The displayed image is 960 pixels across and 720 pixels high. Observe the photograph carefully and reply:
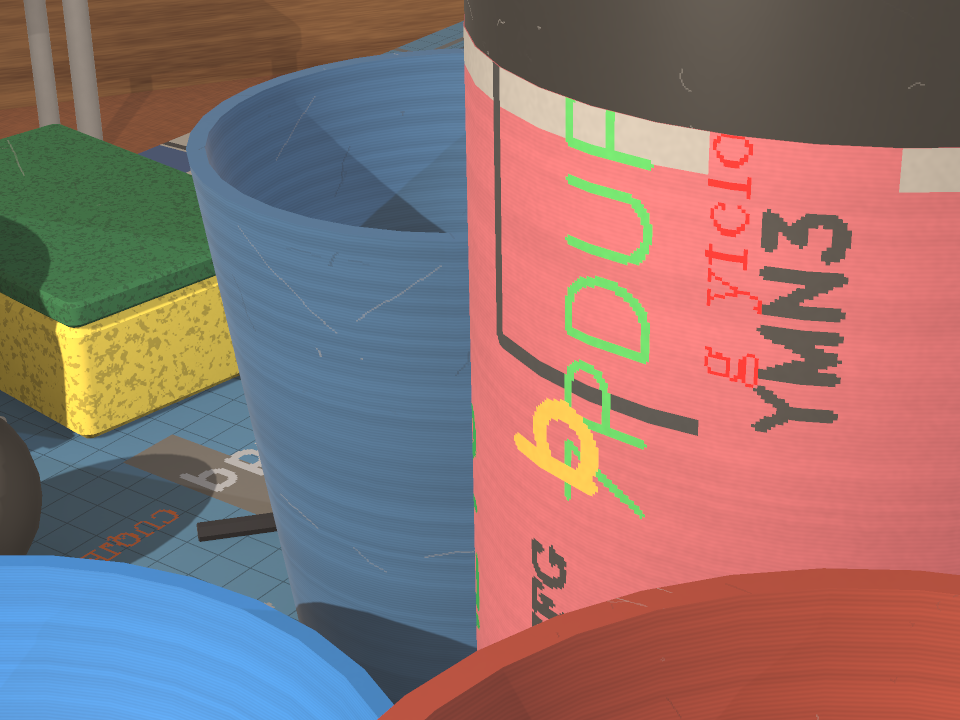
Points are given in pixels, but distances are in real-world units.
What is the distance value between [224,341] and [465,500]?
6.34 inches

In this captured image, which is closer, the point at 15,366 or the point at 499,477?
the point at 499,477

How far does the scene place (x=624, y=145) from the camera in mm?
155

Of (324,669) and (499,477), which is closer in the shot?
(499,477)

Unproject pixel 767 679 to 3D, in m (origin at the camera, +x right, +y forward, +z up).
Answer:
(0.024, 0.157, -0.027)

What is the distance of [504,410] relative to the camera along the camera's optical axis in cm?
18.1

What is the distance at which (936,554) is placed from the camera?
0.162 m

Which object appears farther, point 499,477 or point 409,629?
point 409,629

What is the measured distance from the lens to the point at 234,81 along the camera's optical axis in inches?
121.27

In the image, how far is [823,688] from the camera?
0.518 ft

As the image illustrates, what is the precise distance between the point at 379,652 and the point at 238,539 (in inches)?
3.04

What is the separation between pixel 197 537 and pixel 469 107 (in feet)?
0.717

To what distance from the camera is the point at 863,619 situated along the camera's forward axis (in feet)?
0.510

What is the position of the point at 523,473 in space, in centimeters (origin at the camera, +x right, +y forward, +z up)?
(0.4, 18.0, -1.1)

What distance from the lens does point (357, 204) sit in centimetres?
34.2

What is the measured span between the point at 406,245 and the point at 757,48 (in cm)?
12.2

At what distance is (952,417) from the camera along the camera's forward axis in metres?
0.156

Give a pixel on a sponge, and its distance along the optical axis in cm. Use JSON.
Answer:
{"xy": [103, 283], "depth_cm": 41.1}
